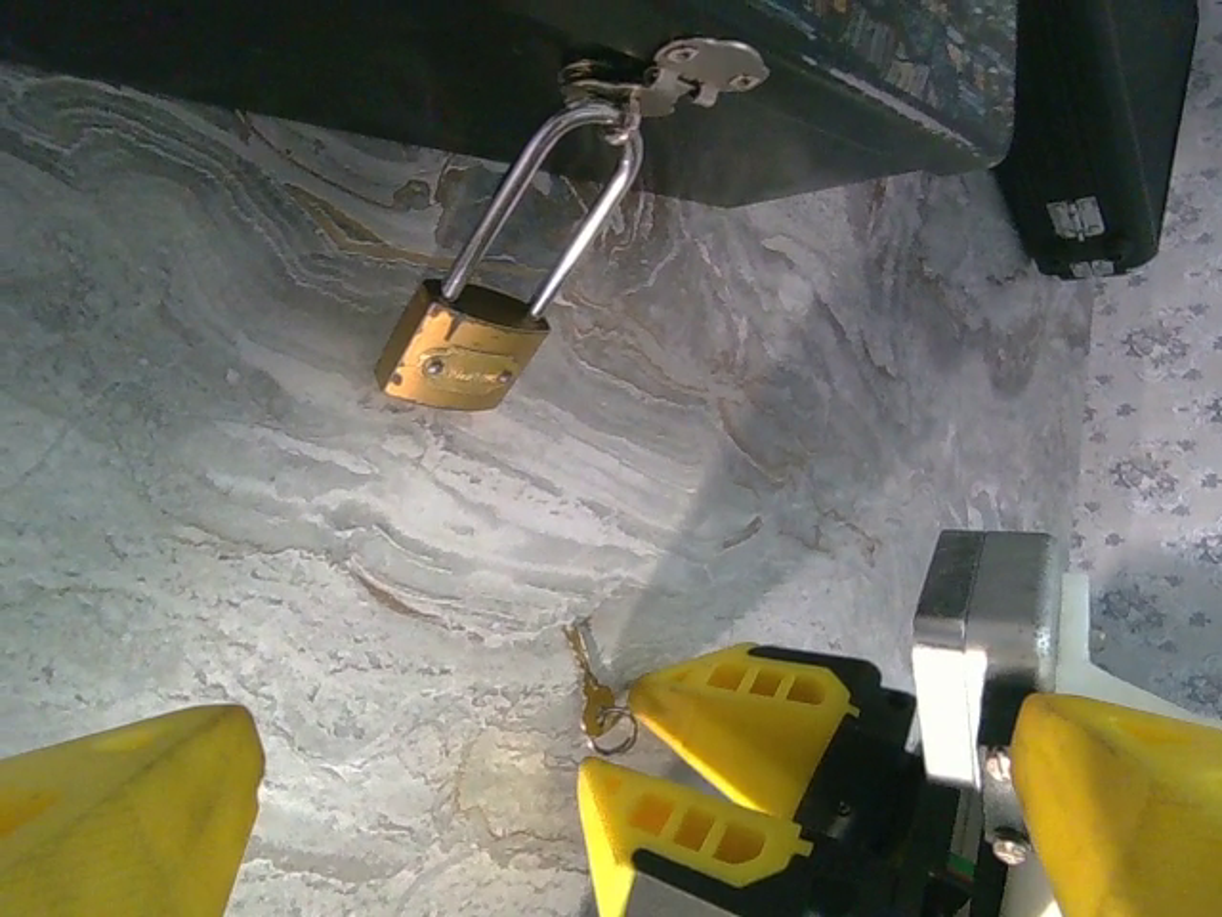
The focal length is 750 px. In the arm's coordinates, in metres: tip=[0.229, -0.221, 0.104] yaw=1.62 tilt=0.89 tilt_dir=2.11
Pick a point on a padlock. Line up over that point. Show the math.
Padlock: at (463, 354)
Going straight down, the gripper lands at: (306, 609)
Gap right in the image ~ 0.025 m
Gap up in the image ~ 0.053 m
Image right, in the arm's axes = (cos(yaw), sin(yaw)) = (cos(1.62), sin(1.62)) = (-0.049, 0.999)
Image up, in the arm's axes = (-sin(yaw), cos(yaw)) = (-0.999, -0.049)
Move = gap right * image right + gap up * image up = 0.025 * (-0.049, 0.999) + 0.053 * (-0.999, -0.049) = (-0.054, 0.022) m
Goal = tip + move = (0.229, -0.221) + (-0.054, 0.022) = (0.175, -0.199) m
Length of the move = sqrt((-0.054)**2 + 0.022**2) = 0.058 m
Lined up to begin with (within 0.02 m)? 0.058 >= 0.02, so no
